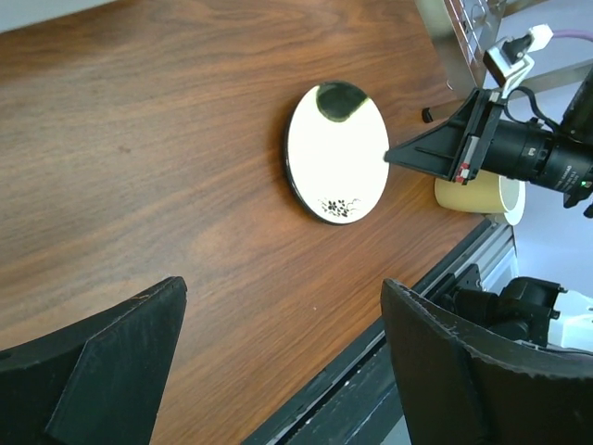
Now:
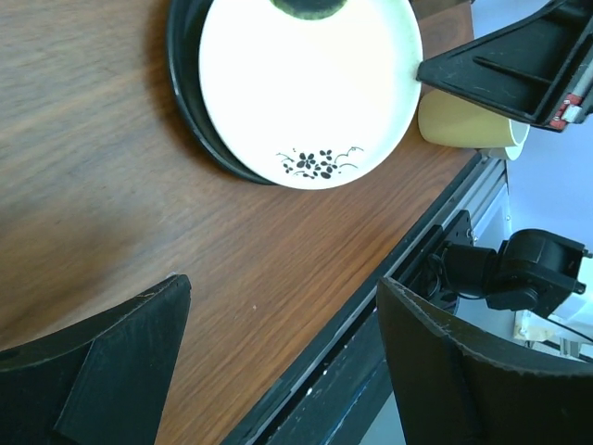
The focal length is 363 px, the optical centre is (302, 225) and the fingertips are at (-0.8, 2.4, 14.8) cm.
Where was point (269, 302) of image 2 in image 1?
[324, 307]
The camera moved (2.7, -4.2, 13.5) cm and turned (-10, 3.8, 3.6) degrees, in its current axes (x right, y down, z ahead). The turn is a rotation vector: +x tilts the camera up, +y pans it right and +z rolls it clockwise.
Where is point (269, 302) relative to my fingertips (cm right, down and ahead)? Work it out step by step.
Same point in image 1: (324, 307)
Lens distortion: small
With the camera's turn undone = (324, 307) rotated by (10, -3.8, -3.6) degrees = (303, 241)
Parallax in y = 241 - 302 = -61 px
Pixels from centre = 241 - 225 = 16 px
Depth = (focal length * move down - pixels from centre * move ahead) / parallax = (363 * (-4.2) - 16 * 13.5) / (-61) = (-1524.6 - 216) / (-61) = -1740.6 / (-61) = 28.5 cm
Right of the camera = (x - centre x) * depth / focal length = (269 - 302) * 28.5 / 363 = -2.6 cm
Down from the camera = (y - centre y) * depth / focal length = (302 - 225) * 28.5 / 363 = 6.0 cm
Offset = (right, down, depth) - fingertips = (-2.6, 6.0, 28.5) - (-0.8, 2.4, 14.8) = (-1.8, 3.6, 13.7) cm
Between the fingers? no
